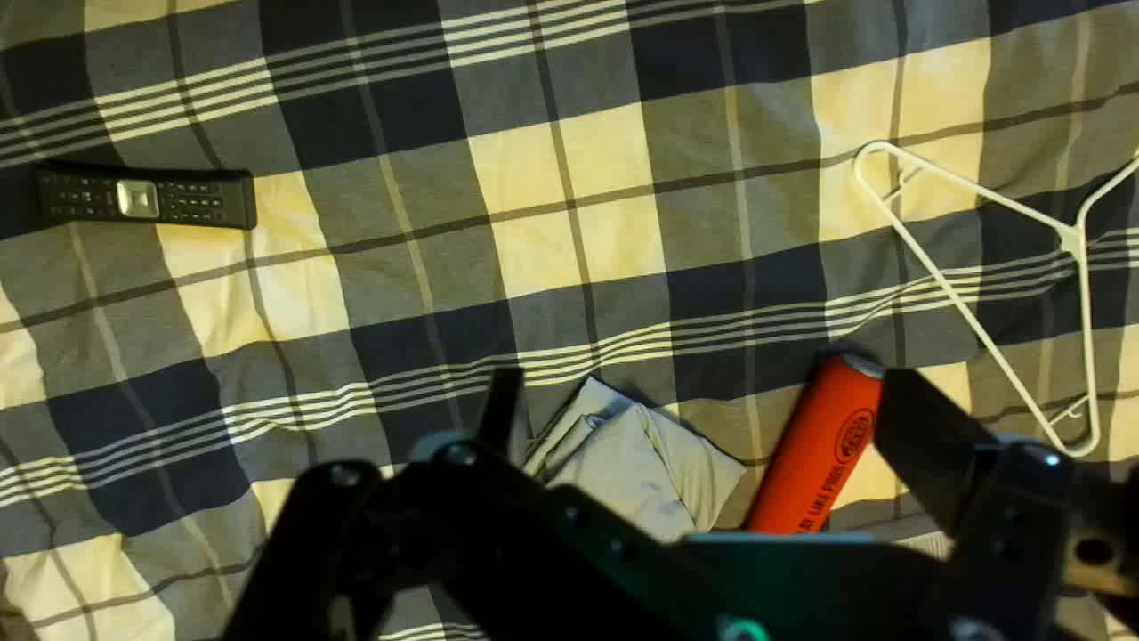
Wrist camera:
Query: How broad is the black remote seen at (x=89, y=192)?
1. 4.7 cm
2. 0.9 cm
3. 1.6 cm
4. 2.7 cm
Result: 1.
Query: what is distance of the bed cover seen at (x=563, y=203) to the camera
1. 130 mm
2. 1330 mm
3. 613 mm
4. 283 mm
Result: 3.
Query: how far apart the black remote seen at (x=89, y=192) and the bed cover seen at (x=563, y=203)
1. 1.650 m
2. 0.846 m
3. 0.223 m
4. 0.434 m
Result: 4.
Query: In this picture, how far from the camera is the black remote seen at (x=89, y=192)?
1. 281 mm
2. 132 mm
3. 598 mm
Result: 3.
